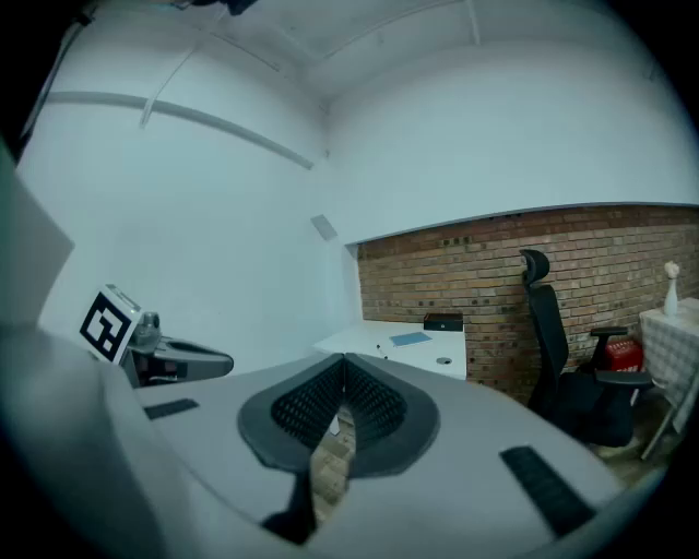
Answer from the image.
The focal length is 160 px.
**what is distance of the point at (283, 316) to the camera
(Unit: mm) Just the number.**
1002

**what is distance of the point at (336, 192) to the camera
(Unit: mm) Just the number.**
1356

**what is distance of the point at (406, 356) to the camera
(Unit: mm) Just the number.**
694

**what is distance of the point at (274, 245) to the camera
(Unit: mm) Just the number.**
1002

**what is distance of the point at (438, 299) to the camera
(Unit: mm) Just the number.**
1068

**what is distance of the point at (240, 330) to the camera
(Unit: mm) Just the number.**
779

